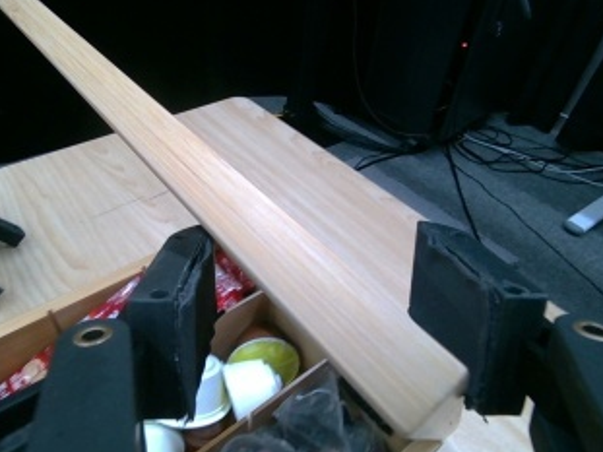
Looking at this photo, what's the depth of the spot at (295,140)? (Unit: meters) 0.599 meters
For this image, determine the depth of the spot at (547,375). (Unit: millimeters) 67 millimeters
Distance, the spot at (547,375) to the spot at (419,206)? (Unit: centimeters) 152.8 centimeters
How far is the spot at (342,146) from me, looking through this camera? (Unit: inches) 69.9 inches
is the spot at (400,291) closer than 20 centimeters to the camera No
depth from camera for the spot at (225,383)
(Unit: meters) 0.267 meters
